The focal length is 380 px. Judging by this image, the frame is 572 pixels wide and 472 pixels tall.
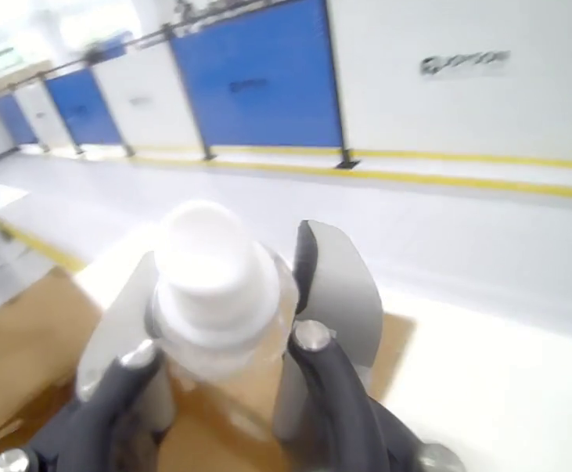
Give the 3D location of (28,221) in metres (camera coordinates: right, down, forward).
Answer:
(-2.507, -0.143, 3.356)

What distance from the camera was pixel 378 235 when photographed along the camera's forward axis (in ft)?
6.714

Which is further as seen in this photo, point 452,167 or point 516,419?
point 452,167

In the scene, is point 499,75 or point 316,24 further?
point 316,24

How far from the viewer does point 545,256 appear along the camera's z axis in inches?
66.09

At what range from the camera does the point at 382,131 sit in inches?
101.58

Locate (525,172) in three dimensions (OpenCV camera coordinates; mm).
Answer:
(1274, -333, 2192)

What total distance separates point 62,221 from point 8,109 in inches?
132.75

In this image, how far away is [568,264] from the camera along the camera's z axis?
1611mm

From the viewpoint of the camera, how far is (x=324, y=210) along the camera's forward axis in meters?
2.381

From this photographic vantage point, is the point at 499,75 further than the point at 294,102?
No

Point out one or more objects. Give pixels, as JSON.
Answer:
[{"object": "white plastic bottle", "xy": [212, 303]}]

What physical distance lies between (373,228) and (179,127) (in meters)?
2.369

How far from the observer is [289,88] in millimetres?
2770

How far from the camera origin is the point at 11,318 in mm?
398

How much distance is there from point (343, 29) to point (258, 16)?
24.54 inches

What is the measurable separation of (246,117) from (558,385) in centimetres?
301.5

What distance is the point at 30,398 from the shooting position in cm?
35.4
